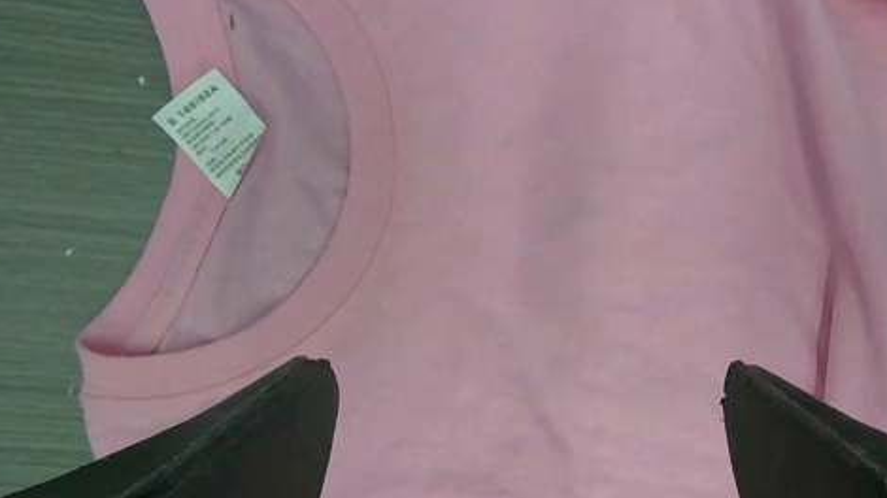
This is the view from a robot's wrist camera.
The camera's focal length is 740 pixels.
Input: Let me know whether the white neck tag at (210,131) exceeds 80 millimetres in width. Yes or no?
Output: no
